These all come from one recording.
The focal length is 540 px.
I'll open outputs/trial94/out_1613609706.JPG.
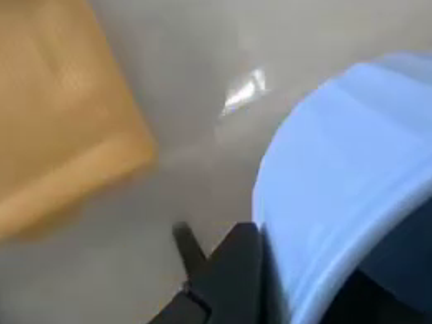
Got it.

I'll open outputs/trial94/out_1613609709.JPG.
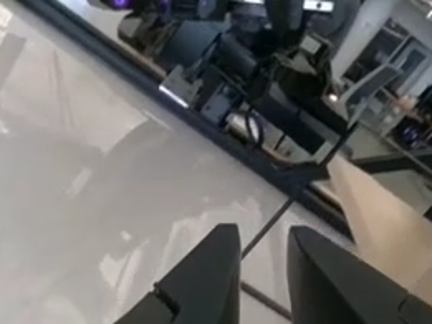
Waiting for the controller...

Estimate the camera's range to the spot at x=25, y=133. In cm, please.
Roughly 46.3cm.
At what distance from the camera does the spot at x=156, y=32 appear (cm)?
Roughly 77.0cm.
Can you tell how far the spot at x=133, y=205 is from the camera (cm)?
Roughly 47.9cm.
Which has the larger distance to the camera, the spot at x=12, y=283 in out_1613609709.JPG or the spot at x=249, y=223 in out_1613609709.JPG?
The spot at x=249, y=223 in out_1613609709.JPG.
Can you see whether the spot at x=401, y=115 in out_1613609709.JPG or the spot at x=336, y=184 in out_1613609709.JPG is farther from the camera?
The spot at x=401, y=115 in out_1613609709.JPG.
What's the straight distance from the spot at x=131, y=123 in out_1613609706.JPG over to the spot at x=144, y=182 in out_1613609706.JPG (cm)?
Roughly 5.1cm.
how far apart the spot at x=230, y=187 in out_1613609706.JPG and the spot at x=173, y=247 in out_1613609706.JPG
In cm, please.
Roughly 5.9cm.
